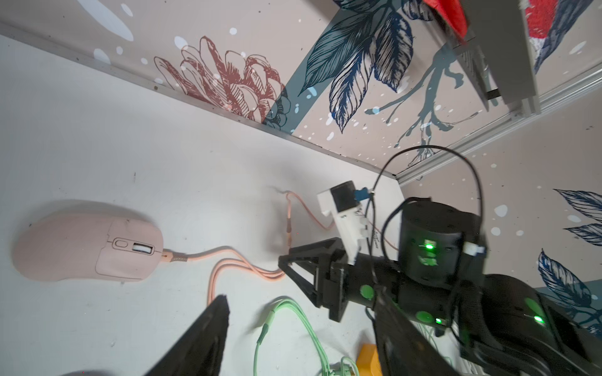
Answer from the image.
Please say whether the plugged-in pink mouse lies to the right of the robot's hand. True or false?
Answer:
False
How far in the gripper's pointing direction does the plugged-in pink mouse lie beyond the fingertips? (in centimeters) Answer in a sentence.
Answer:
The gripper's remaining advance to be level with the plugged-in pink mouse is 8.2 cm.
